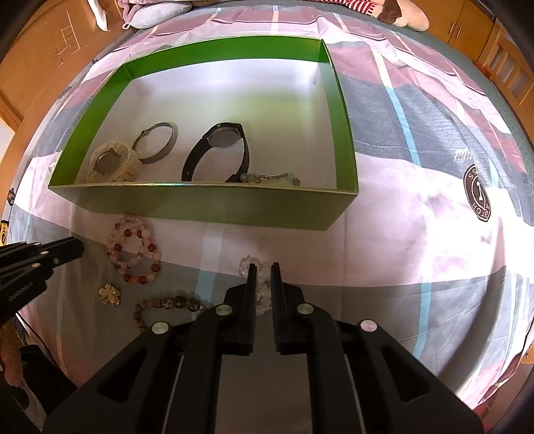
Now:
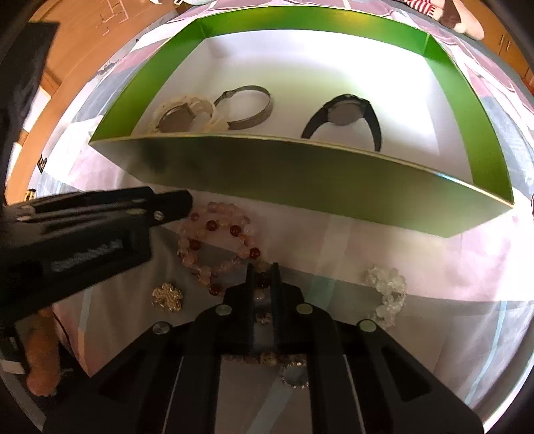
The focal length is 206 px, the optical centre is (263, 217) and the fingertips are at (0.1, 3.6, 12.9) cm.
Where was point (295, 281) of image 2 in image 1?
[186, 275]
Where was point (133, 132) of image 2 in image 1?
[77, 175]
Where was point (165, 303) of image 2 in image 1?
[107, 299]
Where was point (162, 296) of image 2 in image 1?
[105, 294]
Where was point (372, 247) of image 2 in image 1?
[241, 245]
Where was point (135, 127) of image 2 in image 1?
[80, 169]
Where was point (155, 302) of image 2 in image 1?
[101, 298]
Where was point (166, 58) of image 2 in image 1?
[101, 103]
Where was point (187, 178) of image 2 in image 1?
[114, 207]
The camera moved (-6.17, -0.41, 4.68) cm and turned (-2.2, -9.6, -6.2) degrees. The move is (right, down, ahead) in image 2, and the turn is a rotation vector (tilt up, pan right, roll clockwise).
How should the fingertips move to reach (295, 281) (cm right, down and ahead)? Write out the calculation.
Match in image 1: (186, 275)
Lens distortion: too large to triangulate
Estimated depth ≈ 12.4 cm
Right of the camera ≈ 2.0 cm
Down from the camera ≈ 4.0 cm
From the fingertips = (right, down, depth) - fingertips = (2.0, 4.0, 12.4) - (0.1, 3.6, 12.9) = (1.9, 0.4, -0.5) cm
Is that point where the fingertips would close? yes
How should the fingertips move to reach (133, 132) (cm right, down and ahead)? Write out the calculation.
Match in image 1: (77, 175)
Lens distortion: too large to triangulate
Estimated depth ≈ 14.4 cm
Right of the camera ≈ -11.5 cm
Down from the camera ≈ -7.6 cm
From the fingertips = (right, down, depth) - fingertips = (-11.5, -7.6, 14.4) - (0.1, 3.6, 12.9) = (-11.6, -11.2, 1.5) cm
Is that point where the fingertips would close? no
